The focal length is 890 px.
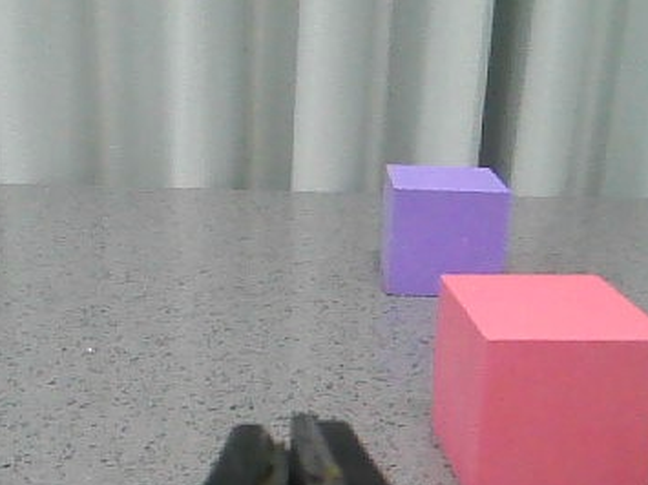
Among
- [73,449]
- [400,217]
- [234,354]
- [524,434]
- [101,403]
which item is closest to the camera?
[524,434]

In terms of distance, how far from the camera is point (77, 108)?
70.9 centimetres

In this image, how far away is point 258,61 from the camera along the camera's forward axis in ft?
2.360

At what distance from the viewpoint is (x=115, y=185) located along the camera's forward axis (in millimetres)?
735

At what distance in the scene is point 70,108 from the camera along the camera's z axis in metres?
0.704

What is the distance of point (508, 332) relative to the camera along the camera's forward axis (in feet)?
0.924

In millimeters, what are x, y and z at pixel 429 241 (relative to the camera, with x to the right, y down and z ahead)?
(56, 0, 476)

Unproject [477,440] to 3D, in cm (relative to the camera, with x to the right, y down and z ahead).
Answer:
(4.9, 6.4, 28.8)

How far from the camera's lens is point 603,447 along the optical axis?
292 millimetres

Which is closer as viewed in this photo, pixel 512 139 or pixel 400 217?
pixel 400 217

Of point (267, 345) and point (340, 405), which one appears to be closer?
point (340, 405)

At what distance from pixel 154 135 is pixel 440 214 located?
321 millimetres

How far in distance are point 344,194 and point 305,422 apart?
1.941 feet

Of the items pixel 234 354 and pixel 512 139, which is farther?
pixel 512 139

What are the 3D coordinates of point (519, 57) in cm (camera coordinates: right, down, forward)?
(15.2, -14.4, 71.4)

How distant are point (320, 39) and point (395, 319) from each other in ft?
0.980

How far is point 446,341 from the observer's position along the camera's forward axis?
32.4 cm

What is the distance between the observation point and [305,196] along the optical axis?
27.19 inches

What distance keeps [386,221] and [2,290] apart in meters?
0.211

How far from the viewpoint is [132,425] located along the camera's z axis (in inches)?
13.20

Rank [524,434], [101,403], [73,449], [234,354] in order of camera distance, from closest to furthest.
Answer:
1. [524,434]
2. [73,449]
3. [101,403]
4. [234,354]

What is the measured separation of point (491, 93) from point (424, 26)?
0.079 metres

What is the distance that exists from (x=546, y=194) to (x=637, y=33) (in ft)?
0.468
